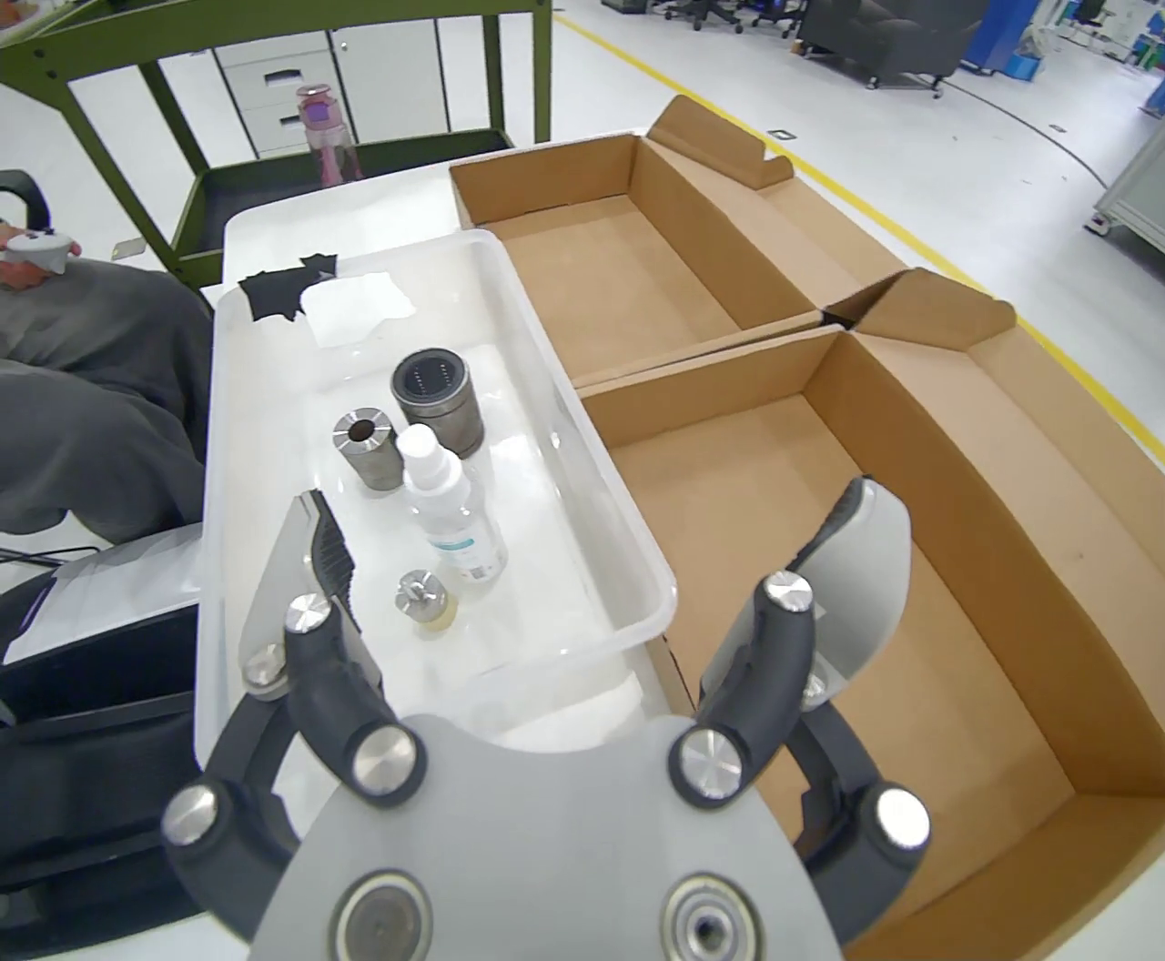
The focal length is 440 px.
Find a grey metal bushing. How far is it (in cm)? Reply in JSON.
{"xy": [366, 450], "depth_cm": 28.1}
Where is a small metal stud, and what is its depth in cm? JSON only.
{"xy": [420, 595], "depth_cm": 23.8}
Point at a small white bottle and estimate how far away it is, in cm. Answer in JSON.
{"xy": [450, 515], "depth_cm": 21.4}
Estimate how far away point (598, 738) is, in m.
0.243
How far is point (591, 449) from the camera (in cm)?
22.6
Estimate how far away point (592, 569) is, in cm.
28.9
